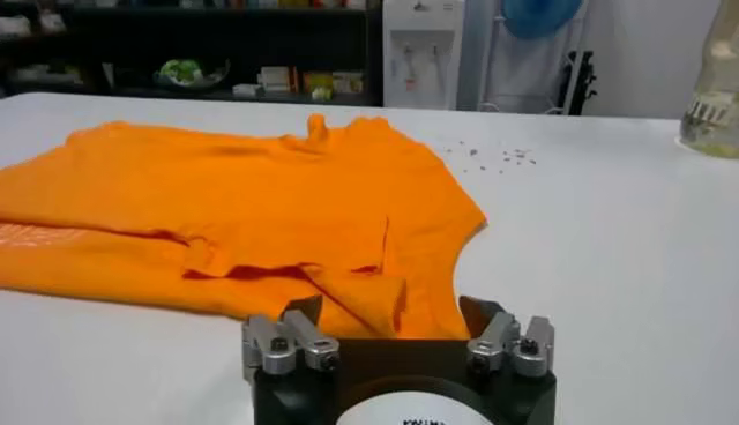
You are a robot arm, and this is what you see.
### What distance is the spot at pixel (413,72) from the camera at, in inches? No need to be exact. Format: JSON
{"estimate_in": 58}

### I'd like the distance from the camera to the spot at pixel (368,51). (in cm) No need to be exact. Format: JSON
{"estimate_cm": 159}

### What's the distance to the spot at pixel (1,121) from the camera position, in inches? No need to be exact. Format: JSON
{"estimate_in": 24}

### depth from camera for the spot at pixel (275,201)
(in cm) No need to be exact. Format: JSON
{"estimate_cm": 38}

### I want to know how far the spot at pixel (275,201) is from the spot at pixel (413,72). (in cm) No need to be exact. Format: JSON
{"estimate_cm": 126}

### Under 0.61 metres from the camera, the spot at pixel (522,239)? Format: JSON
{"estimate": true}

